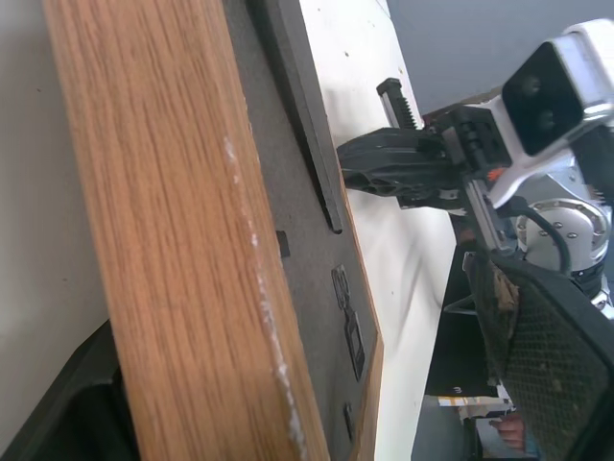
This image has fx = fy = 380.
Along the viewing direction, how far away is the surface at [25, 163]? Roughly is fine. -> I'd say 0.07 m.
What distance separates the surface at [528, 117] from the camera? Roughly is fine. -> That's 0.17 m.
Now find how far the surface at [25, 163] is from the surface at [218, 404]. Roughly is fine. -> My estimate is 0.06 m.
